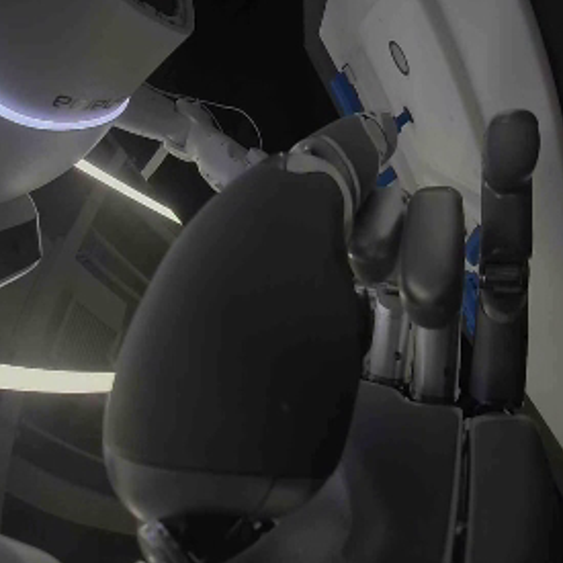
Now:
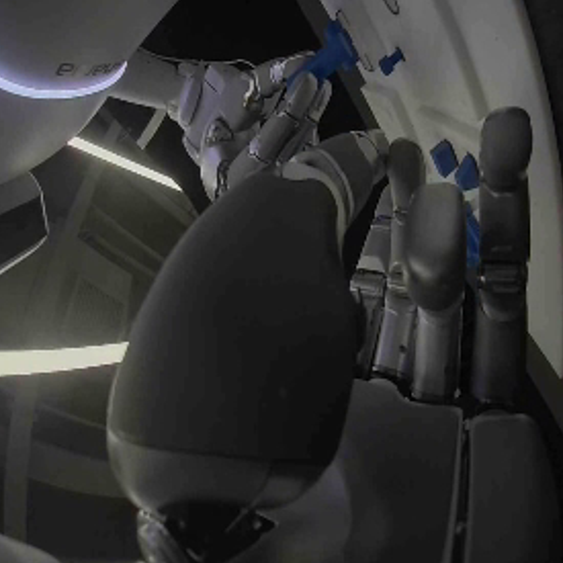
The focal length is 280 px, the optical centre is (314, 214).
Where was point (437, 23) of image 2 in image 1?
[450, 88]
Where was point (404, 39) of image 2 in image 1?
[413, 100]
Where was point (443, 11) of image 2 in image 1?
[457, 75]
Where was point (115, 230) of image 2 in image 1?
[114, 257]
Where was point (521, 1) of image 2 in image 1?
[546, 70]
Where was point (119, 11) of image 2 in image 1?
[120, 47]
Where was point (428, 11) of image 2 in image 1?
[441, 74]
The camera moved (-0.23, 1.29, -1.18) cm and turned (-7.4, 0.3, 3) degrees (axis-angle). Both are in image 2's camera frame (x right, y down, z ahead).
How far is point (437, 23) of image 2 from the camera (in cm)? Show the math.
Match in image 1: (450, 88)
Lens distortion: too large to triangulate
Estimated depth: about 12.5 cm
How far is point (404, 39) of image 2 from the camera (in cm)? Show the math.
Match in image 1: (413, 100)
Lens distortion: too large to triangulate
Estimated depth: about 17.8 cm
